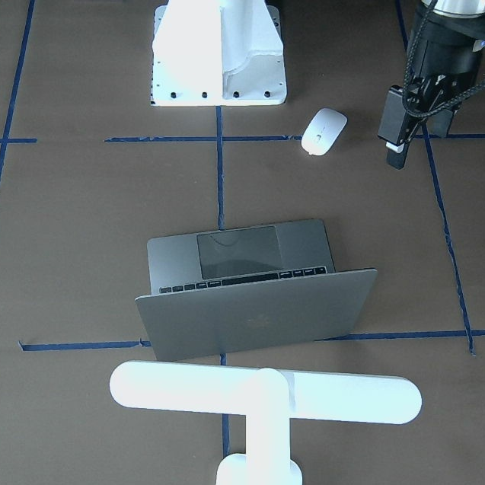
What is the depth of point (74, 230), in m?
0.91
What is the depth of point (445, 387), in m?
0.82
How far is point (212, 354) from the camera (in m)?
0.82
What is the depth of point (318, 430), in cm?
78.3
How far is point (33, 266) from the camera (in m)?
0.88
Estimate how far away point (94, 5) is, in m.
1.13
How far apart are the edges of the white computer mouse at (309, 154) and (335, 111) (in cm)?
11.1
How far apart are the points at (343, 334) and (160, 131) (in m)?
0.52
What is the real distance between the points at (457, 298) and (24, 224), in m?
0.75
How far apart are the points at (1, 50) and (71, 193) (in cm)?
38.7
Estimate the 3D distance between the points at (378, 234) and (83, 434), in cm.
58.1
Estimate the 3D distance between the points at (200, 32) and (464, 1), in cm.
59.2
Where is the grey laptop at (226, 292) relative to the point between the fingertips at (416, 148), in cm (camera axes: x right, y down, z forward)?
-23.2, 17.5, 1.5
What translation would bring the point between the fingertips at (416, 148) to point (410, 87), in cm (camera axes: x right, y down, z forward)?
-3.6, -3.8, -9.9
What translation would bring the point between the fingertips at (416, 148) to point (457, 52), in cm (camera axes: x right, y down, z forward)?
0.2, -6.2, -12.7
